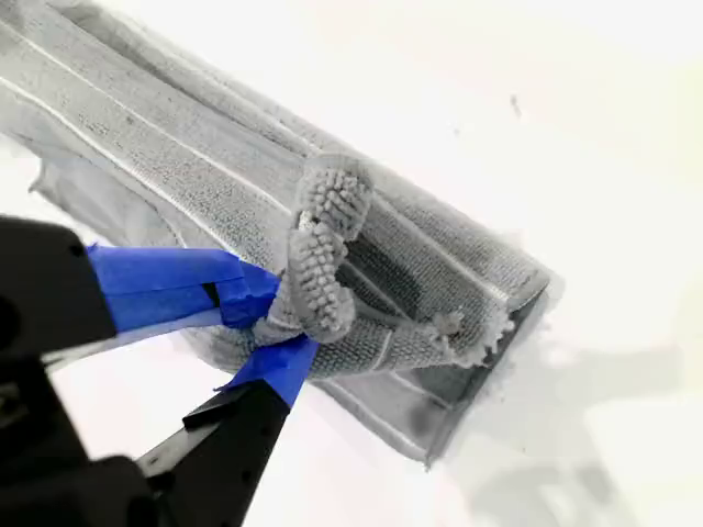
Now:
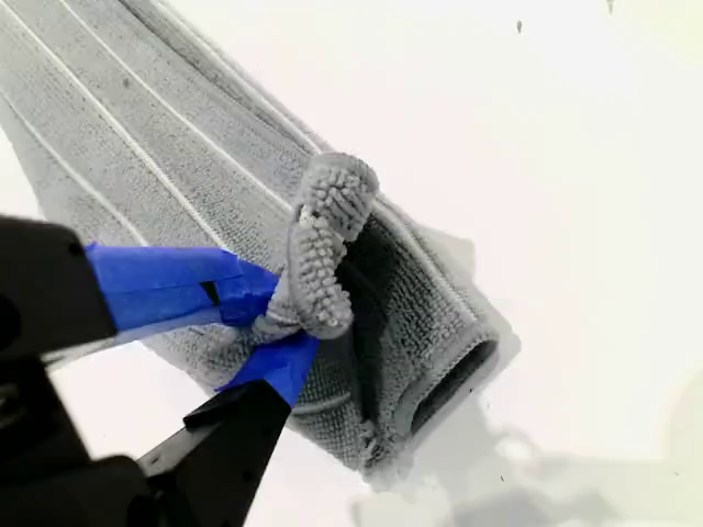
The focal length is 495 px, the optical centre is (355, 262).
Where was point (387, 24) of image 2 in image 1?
[360, 145]
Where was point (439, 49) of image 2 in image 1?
[405, 160]
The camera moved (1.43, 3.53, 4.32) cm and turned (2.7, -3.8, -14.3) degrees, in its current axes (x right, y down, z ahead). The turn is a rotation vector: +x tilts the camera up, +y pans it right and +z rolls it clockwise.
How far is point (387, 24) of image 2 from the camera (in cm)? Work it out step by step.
Same point in image 1: (360, 145)
Lens distortion: small
Corrected for the turn = (360, 145) rotated by (-2.7, 3.8, 14.3) degrees = (418, 178)
Shift in y = 178 - 24 = 154 px
Pixels from centre = 178 - 262 = -84 px
Depth = (focal length * move down - pixels from centre * move ahead) / shift = (495 * 3.53 - (-84) * 4.32) / 154 = (1747.35 - (-362.88)) / 154 = 2110.23 / 154 = 13.7 cm
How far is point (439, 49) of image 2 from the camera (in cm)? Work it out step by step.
Same point in image 1: (405, 160)
Lens distortion: small
Corrected for the turn = (405, 160) rotated by (-2.7, 3.8, 14.3) degrees = (458, 203)
Shift in y = 203 - 49 = 154 px
Pixels from centre = 203 - 262 = -59 px
Depth = (focal length * move down - pixels from centre * move ahead) / shift = (495 * 3.53 - (-59) * 4.32) / 154 = (1747.35 - (-254.88)) / 154 = 2002.23 / 154 = 13.0 cm
